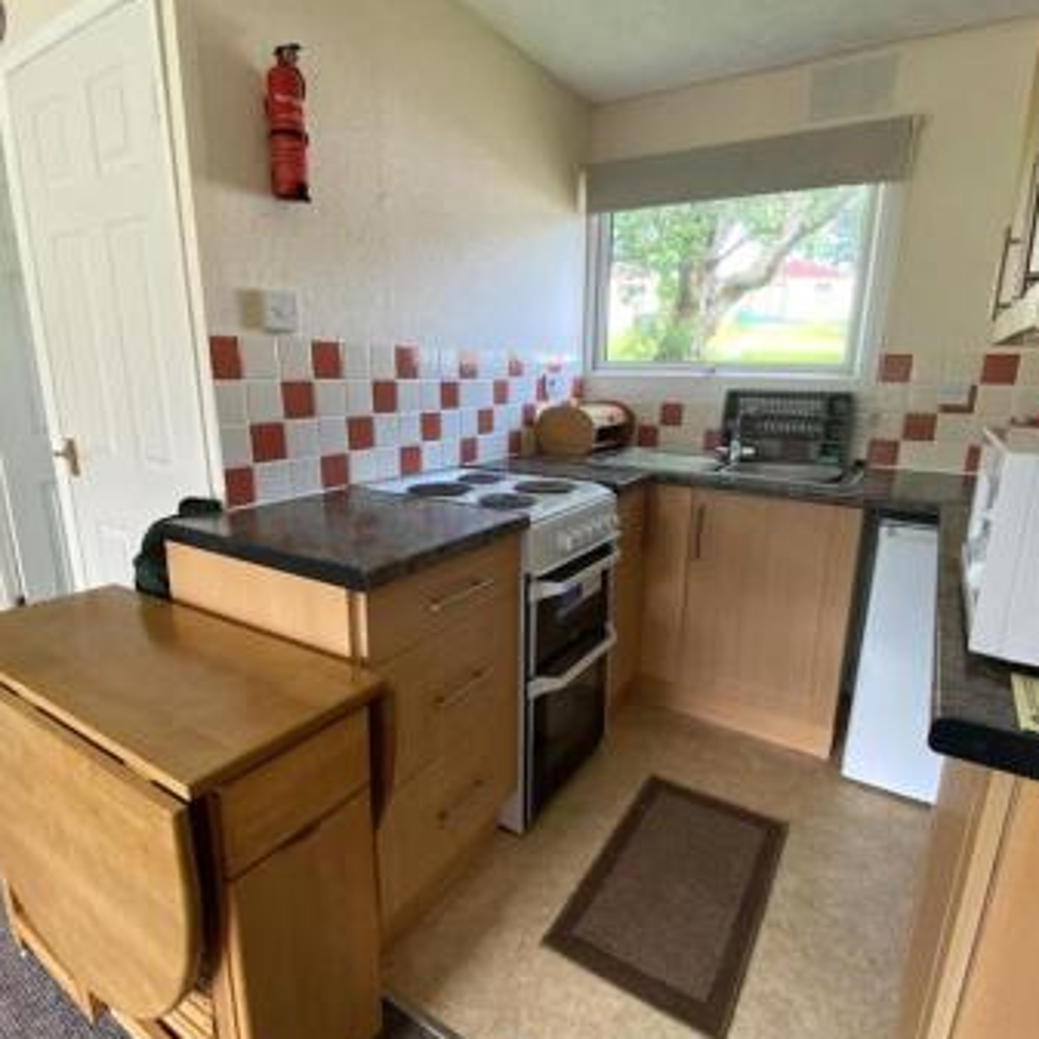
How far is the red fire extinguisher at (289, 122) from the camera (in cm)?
149.7
